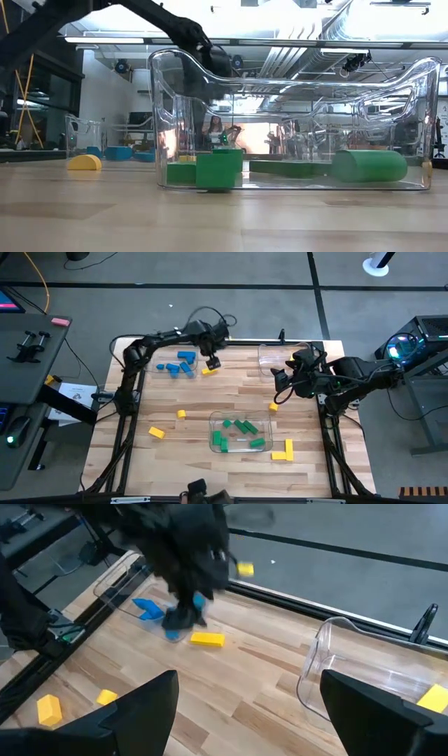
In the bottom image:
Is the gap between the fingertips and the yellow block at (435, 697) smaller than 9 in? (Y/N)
N.
